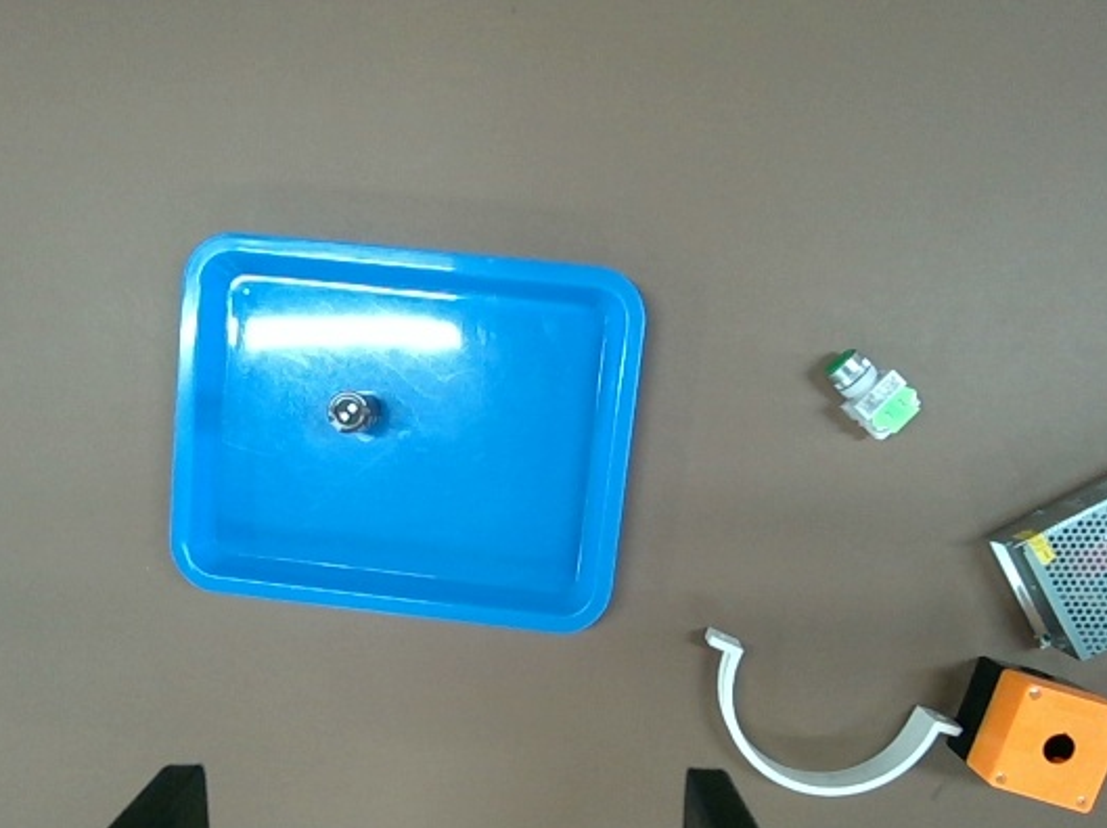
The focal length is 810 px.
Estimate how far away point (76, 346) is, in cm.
62.3
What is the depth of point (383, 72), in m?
0.58
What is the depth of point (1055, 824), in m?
0.62
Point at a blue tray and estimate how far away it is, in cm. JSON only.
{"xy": [532, 458], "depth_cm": 61.0}
